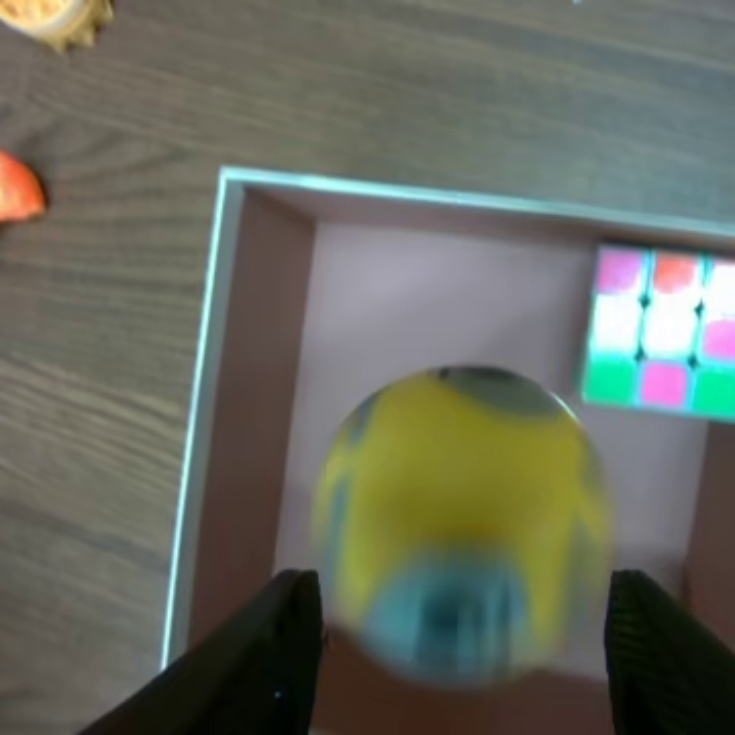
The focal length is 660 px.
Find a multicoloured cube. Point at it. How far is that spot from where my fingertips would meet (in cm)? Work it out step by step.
Where the fingertips would meet: pixel (449, 608), depth: about 9.5 cm
Multicoloured cube: pixel (668, 350), depth: about 23.4 cm
Ahead = object depth - fingertip depth = 23.4 - 9.5 = 13.9 cm
Right of the fingertips: about 7.7 cm
Down from the fingertips: about -4.0 cm
Straight-line distance = sqrt(ahead^2 + right^2 + down^2) = sqrt(13.9^2 + 7.7^2 + (-4.0)^2) = 16.4 cm
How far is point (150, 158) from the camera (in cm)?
32.0
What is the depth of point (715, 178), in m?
0.284
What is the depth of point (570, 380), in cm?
29.5
